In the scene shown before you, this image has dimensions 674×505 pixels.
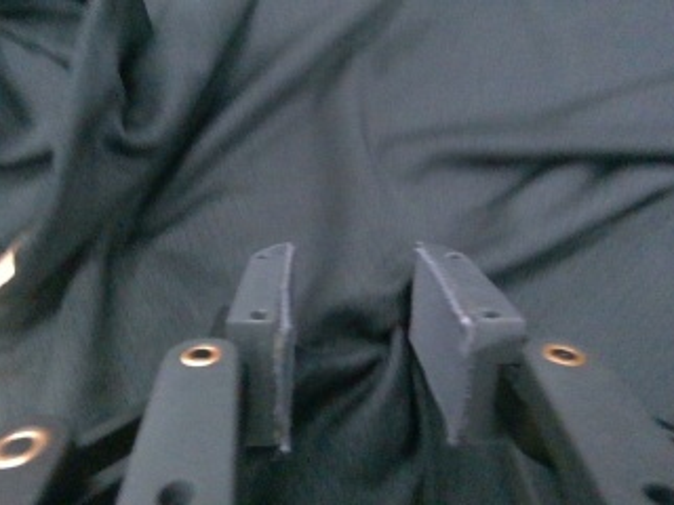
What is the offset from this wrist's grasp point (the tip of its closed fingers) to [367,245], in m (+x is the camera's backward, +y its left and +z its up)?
(-0.005, -0.005, 0.009)

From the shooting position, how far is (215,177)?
13.4cm

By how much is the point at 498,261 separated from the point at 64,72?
155 mm

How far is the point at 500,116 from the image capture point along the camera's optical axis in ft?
0.480

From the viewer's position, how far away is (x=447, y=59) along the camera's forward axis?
0.538 ft

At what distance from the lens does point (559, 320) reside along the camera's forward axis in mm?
114

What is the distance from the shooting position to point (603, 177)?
5.40 inches

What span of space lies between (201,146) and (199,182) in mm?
12

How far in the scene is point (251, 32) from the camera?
0.164 metres

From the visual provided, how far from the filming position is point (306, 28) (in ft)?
0.538

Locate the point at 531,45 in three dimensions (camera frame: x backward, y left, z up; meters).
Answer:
(-0.165, -0.069, 0.073)

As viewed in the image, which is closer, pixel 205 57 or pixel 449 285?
pixel 449 285

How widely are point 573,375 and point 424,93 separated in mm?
114

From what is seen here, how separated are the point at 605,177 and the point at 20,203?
16.8cm

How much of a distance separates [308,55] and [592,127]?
0.306 feet

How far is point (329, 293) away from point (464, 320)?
4.2cm

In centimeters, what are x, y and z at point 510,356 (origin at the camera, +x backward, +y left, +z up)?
(-7.4, -2.7, -1.7)

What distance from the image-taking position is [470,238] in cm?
12.3

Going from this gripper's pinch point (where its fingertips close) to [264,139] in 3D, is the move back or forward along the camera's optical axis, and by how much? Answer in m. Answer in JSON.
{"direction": "forward", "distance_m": 0.029}

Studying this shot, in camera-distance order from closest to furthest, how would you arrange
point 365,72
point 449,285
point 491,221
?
point 449,285, point 491,221, point 365,72

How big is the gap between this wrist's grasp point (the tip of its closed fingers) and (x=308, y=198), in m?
0.031

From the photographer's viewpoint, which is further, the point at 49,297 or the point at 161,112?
the point at 161,112

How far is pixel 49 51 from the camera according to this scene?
15.6 cm

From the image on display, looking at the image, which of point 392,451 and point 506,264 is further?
point 506,264

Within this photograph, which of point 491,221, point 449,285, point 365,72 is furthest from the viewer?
point 365,72

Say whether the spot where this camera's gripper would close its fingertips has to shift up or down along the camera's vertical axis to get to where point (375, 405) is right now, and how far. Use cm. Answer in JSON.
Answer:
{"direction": "down", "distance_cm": 2.5}

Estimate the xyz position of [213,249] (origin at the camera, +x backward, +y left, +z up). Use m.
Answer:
(-0.120, 0.033, 0.001)
